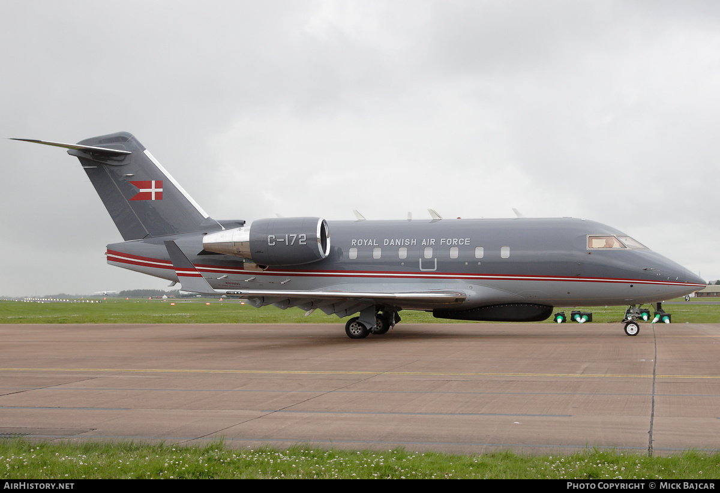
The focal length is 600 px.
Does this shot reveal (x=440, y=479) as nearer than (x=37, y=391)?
Yes

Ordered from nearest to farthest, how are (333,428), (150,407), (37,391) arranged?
(333,428)
(150,407)
(37,391)

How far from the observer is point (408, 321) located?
30.5 metres

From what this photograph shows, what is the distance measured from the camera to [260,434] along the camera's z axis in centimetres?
697

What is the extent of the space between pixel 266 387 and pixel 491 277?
10.7 m

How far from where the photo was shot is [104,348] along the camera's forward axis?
17.8 metres

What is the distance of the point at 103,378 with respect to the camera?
1162 centimetres

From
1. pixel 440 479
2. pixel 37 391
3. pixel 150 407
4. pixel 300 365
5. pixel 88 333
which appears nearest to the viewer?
pixel 440 479

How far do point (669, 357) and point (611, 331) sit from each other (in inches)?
306

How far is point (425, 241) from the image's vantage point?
19.9 m

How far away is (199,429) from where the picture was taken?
285 inches

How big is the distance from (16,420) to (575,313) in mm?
25575

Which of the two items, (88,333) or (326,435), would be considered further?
(88,333)

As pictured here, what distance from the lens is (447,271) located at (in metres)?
19.5

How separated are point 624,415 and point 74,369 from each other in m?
11.0

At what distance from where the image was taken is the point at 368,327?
1959cm

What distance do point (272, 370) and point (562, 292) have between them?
34.4 ft

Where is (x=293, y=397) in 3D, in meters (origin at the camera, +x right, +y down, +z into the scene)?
(-1.04, 2.34, 9.33)

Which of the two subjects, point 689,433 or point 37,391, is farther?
point 37,391

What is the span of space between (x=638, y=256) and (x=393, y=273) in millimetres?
7608

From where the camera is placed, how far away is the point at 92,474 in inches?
209

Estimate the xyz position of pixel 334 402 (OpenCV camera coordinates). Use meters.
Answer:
(-0.37, 2.29, 8.80)

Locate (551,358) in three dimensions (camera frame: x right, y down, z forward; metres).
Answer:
(4.32, 2.54, 13.59)
